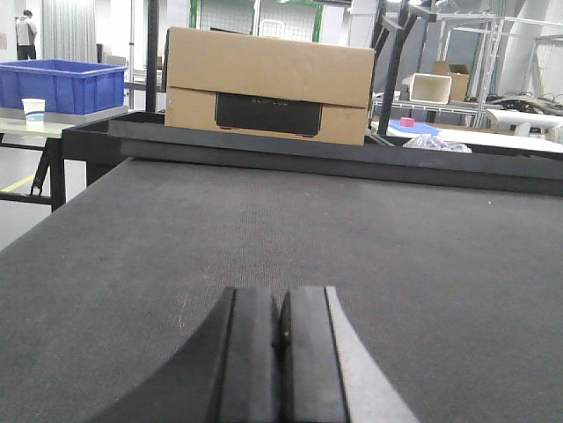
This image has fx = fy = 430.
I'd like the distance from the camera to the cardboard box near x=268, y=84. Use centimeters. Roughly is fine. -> Looks like 97 cm.
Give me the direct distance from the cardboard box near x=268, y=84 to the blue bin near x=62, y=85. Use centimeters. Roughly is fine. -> About 89 cm.
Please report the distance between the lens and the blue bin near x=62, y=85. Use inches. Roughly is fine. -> I'd estimate 58 in.
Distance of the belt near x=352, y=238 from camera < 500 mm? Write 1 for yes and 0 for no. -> 0
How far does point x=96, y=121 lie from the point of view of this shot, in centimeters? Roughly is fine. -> Depth: 153 cm.
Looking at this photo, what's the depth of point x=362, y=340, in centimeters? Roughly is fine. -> The depth is 41 cm.
